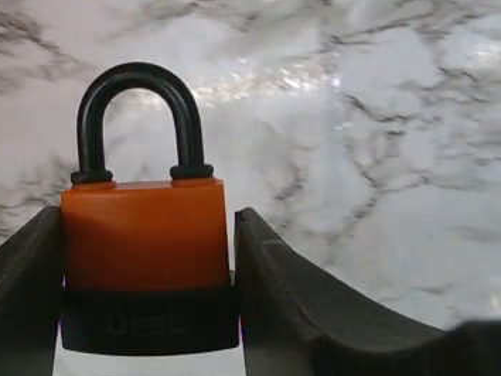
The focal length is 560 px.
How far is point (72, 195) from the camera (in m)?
0.138
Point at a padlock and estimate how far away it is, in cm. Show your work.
Location: (149, 277)
Opposite edges: (150, 64), (150, 355)
Apparent size = 355 − 64 = 291 px
Real size ≈ 7.1 cm
Distance = focal length × real size ÷ apparent size = 560 × 7.1 ÷ 291 = 13.7 cm
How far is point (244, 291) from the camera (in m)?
0.121
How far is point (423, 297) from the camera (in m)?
0.247
